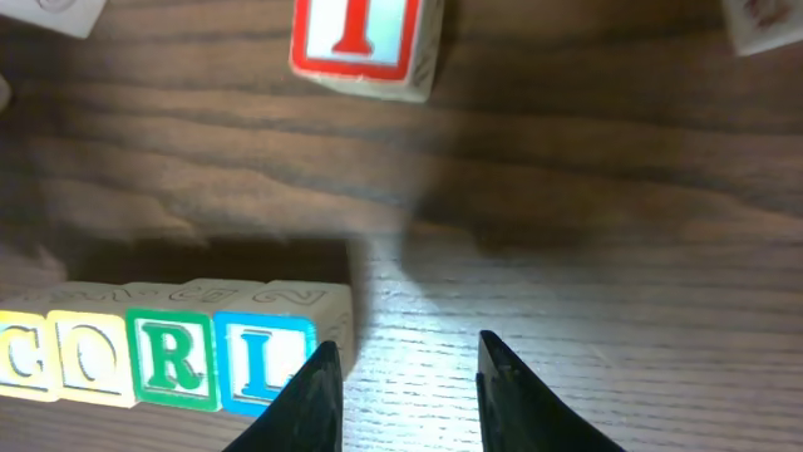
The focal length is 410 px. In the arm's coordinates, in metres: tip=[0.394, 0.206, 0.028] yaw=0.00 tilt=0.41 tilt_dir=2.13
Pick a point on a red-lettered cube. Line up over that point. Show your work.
Red-lettered cube: pixel (366, 42)
Going straight down, the gripper lands at: (422, 323)
Gap right in the picture ≈ -0.008 m
Gap up in the picture ≈ 0.075 m
Picture right, in the arm's axes = (cos(yaw), sin(yaw)) = (cos(0.00), sin(0.00)) = (1.000, 0.000)
Picture up, in the arm's axes = (-sin(yaw), cos(yaw)) = (0.000, 1.000)
Move = gap right × picture right + gap up × picture up = -0.008 × (1.000, 0.000) + 0.075 × (0.000, 1.000) = (-0.008, 0.075) m
New position = tip + move = (0.394, 0.206) + (-0.008, 0.075) = (0.386, 0.281) m
Length of the move = √((-0.008)² + 0.075²) = 0.075 m
Lined up before moving (within 0.02 m)? 0.075 ≥ 0.02, so no
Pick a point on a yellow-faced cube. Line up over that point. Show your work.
Yellow-faced cube: pixel (29, 365)
Going straight down, the gripper lands at: (422, 323)
Gap right in the picture ≈ -0.123 m
Gap up in the picture ≈ -0.015 m
Picture right, in the arm's axes = (cos(yaw), sin(yaw)) = (cos(0.00), sin(0.00)) = (1.000, 0.000)
Picture up, in the arm's axes = (-sin(yaw), cos(yaw)) = (0.000, 1.000)
Move = gap right × picture right + gap up × picture up = -0.123 × (1.000, 0.000) + (-0.015) × (0.000, 1.000) = (-0.123, -0.015) m
New position = tip + move = (0.394, 0.206) + (-0.123, -0.015) = (0.271, 0.191) m
Length of the move = √((-0.123)² + (-0.015)²) = 0.124 m
Lined up before moving (within 0.02 m)? 0.124 ≥ 0.02, so no
